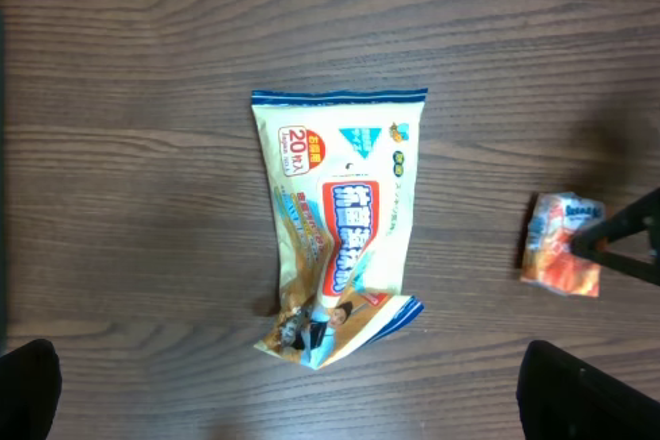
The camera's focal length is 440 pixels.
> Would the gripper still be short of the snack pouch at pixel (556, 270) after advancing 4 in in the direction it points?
yep
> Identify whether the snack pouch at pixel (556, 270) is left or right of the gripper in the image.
right
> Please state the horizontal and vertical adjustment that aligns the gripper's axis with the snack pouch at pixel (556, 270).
right by 8.7 in, then down by 4.9 in
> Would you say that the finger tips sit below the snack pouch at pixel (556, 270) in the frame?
yep
